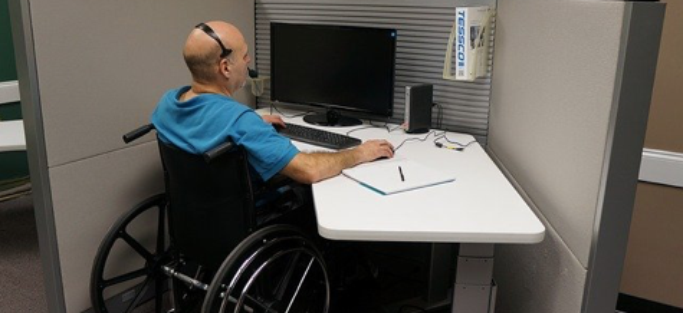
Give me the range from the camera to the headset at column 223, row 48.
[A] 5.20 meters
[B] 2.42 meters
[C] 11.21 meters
[B]
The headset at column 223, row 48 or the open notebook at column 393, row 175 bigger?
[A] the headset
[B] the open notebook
[B]
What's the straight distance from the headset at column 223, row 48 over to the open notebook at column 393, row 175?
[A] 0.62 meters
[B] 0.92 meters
[A]
